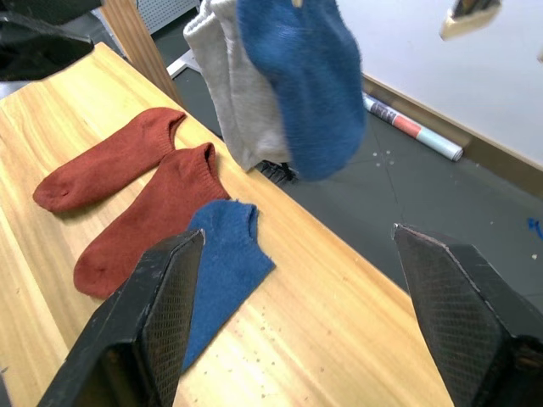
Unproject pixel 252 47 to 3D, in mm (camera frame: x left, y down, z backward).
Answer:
(14, -100, -213)

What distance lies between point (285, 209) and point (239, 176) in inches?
2.59

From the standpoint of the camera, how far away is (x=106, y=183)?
368mm

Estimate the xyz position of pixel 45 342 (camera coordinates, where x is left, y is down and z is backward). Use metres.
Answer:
(0.201, 0.124, -0.287)

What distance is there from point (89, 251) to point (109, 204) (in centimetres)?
6.3

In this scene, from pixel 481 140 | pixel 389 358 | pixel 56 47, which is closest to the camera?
pixel 56 47

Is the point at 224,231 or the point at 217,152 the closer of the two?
the point at 224,231

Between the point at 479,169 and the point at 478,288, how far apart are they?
1147 mm

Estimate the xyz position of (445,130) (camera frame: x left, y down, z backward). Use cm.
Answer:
(-55.0, -22.9, -105.2)

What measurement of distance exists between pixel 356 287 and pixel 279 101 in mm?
158

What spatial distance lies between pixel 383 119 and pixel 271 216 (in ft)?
3.28

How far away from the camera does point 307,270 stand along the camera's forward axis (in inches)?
11.11

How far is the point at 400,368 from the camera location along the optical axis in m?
0.23

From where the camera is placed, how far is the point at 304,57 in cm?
22.1

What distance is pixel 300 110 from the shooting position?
0.799ft

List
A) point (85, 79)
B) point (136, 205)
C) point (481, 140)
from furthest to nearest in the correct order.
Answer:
point (481, 140) > point (85, 79) > point (136, 205)

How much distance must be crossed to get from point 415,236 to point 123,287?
7.5 centimetres

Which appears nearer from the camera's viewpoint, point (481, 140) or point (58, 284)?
point (58, 284)

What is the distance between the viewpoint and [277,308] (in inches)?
10.62

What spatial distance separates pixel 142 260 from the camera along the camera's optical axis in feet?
0.26

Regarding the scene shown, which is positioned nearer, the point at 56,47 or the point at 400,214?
the point at 56,47

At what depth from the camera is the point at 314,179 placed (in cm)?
29.0

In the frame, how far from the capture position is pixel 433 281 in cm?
8.1
